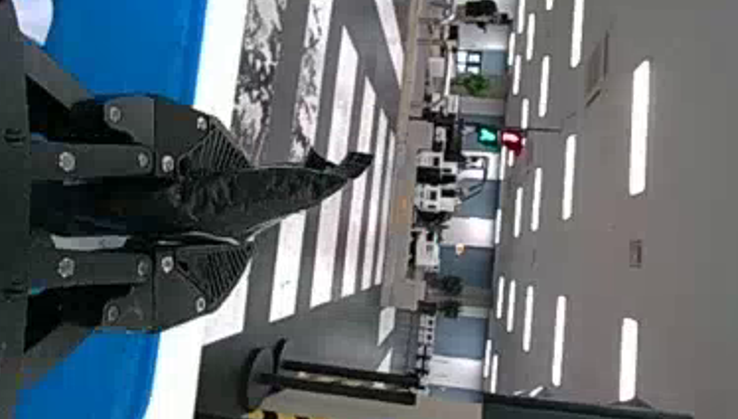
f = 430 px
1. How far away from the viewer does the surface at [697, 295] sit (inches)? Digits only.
109.5
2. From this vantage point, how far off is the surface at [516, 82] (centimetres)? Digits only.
1046.7
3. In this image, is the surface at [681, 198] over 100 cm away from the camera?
yes
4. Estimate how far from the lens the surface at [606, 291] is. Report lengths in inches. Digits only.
171.4
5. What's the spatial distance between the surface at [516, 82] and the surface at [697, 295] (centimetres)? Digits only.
867.1
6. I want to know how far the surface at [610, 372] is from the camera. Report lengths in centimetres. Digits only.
408.9
